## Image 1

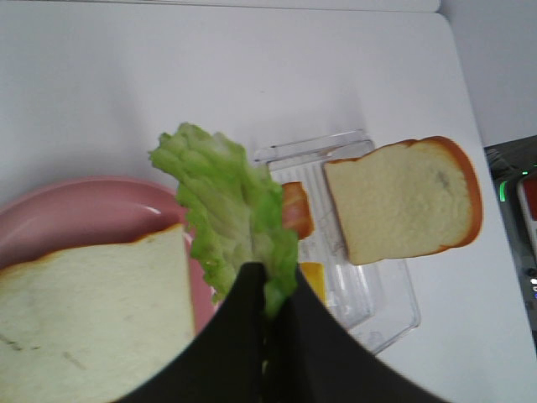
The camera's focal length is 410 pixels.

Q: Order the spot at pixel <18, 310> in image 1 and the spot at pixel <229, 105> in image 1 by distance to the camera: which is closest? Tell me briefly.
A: Should be the spot at pixel <18, 310> in image 1.
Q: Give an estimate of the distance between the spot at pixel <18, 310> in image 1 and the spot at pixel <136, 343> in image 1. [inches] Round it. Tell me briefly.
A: About 3 inches.
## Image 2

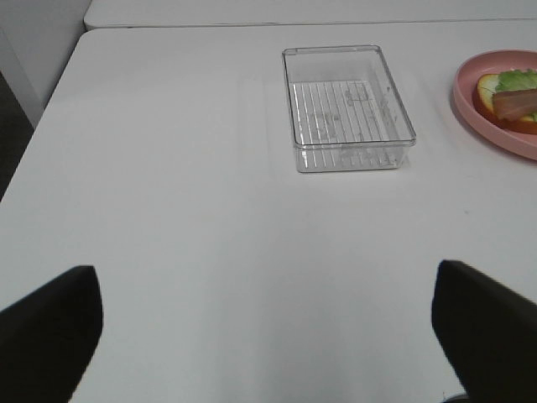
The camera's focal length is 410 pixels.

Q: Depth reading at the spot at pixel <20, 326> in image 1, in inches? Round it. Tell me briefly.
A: Estimated at 10 inches.
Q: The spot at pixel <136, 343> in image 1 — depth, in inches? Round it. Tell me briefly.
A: That's 11 inches.
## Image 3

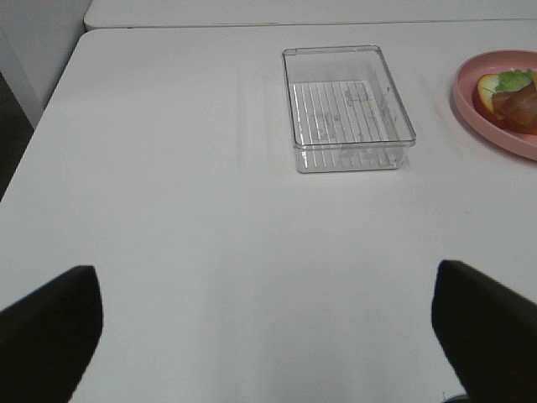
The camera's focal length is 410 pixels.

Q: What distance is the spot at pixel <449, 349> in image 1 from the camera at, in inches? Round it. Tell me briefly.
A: Roughly 20 inches.
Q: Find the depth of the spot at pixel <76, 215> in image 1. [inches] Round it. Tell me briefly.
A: Depth: 11 inches.
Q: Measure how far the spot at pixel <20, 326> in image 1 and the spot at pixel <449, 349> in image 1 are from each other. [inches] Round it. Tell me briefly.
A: Straight line: 18 inches.
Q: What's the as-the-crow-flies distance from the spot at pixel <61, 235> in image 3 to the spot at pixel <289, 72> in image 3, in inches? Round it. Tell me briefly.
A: roughly 14 inches
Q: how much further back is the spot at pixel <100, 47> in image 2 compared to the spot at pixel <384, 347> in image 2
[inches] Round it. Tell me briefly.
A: Depth difference is 12 inches.
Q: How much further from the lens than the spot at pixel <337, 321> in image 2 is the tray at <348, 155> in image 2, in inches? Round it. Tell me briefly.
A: My estimate is 4 inches.
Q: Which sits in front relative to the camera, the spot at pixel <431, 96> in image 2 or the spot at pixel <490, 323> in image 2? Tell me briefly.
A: I'd say the spot at pixel <490, 323> in image 2.
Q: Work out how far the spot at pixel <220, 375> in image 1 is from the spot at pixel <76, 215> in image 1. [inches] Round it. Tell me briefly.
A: Approximately 10 inches.
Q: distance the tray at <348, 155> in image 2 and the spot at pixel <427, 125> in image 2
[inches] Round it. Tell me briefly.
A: 6 inches
